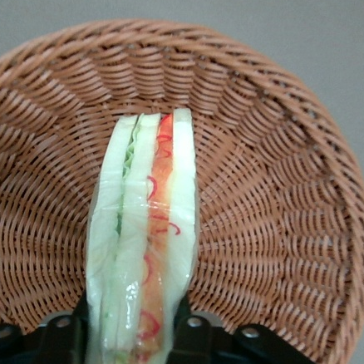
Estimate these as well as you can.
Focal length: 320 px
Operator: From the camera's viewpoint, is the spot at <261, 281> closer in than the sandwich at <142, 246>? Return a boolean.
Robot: False
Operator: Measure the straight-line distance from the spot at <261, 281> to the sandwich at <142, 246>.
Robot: 13.8 centimeters.
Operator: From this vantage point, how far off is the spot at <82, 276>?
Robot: 23.0 centimeters.
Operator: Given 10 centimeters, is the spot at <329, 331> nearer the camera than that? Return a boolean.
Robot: False
